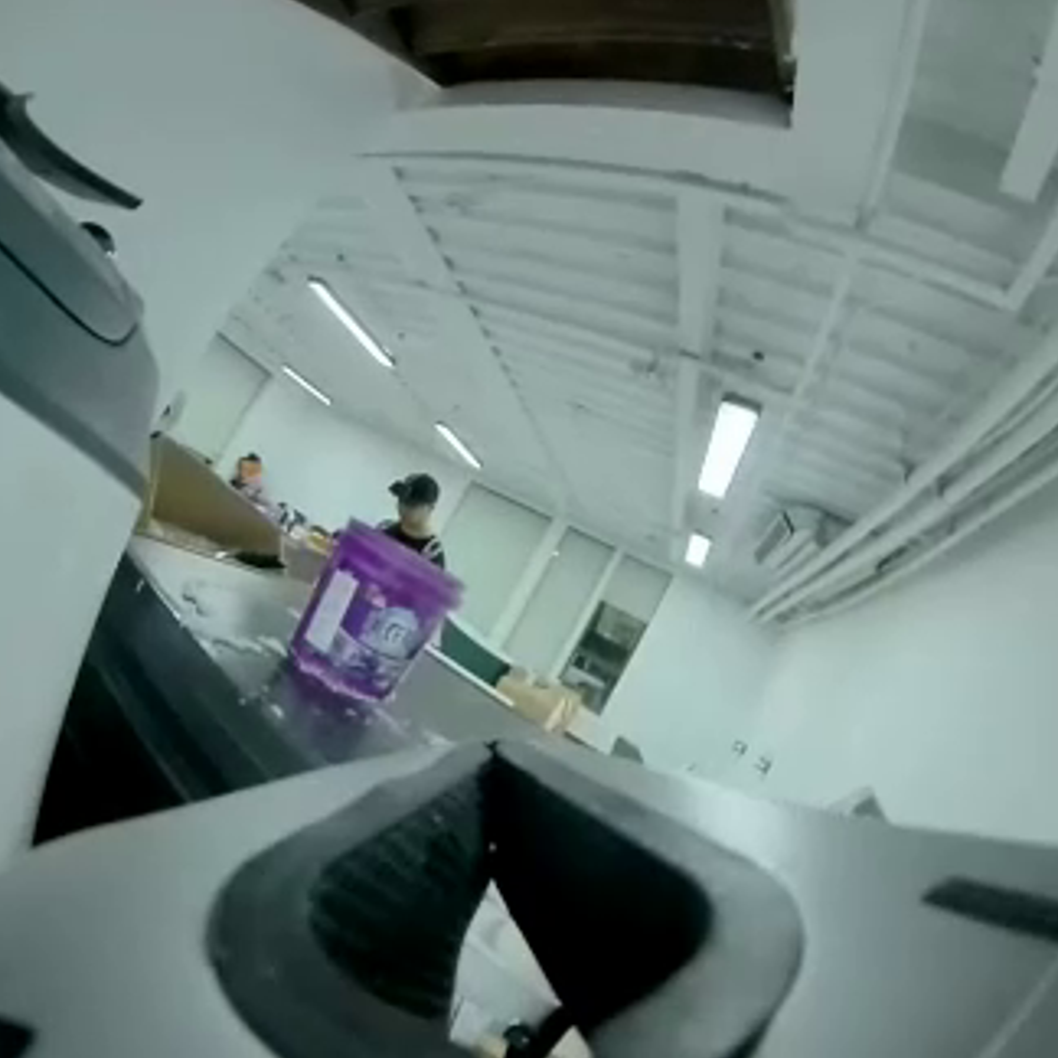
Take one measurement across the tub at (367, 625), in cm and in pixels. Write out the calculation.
Actual size ≈ 13.8 cm
Edges: (314, 585), (423, 651)
Size in the image = √((423 − 314)² + (651 − 585)²) = 127 px
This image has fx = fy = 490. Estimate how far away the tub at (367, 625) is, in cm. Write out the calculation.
Distance = focal length × actual size / size in the image = 490 × 13.8 / 127 = 53.2 cm
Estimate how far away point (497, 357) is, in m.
3.703
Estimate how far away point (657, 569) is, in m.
4.524
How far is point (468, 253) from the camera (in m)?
2.683
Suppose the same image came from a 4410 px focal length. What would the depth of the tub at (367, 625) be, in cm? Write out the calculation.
Distance = focal length × actual size / size in the image = 4410 × 13.8 / 127 = 479.2 cm
